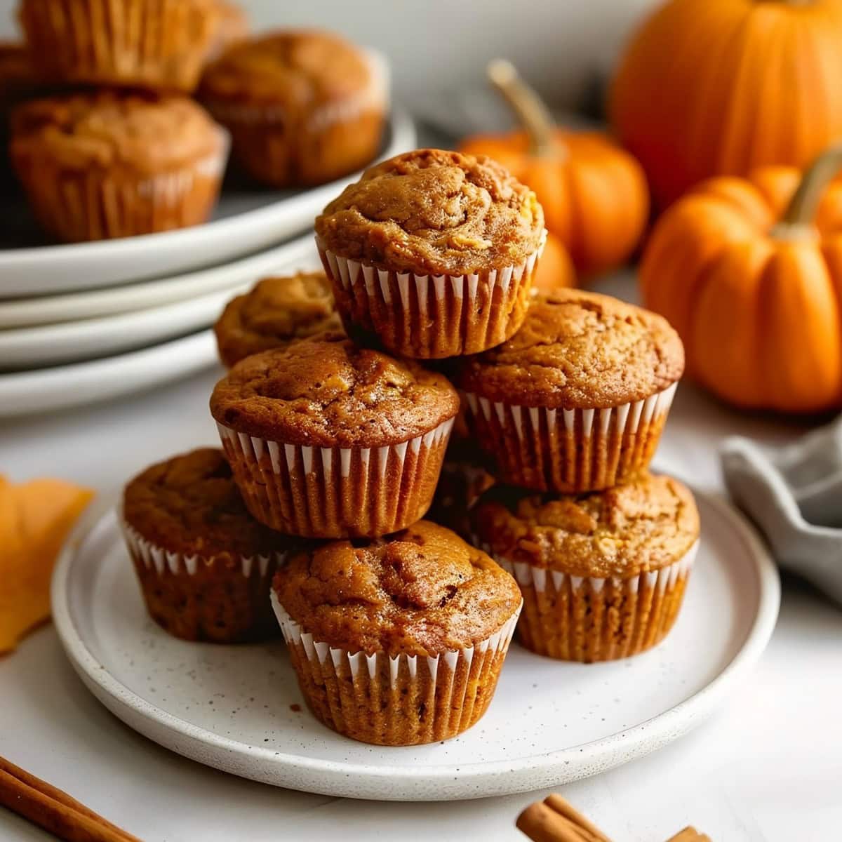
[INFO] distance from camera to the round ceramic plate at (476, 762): 44 cm
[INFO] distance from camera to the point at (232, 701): 47 cm
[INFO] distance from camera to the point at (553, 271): 71 cm
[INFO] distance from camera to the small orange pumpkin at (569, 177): 76 cm
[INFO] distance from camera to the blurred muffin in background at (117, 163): 63 cm
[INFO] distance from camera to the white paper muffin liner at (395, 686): 44 cm
